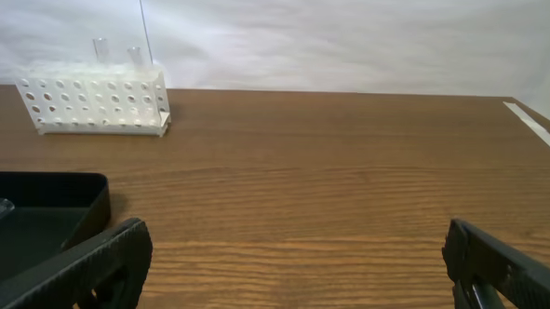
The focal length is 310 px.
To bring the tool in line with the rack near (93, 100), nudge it left.
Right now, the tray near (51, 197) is 13.3 in from the gripper tips.
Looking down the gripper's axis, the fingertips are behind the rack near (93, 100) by 11.7 in.
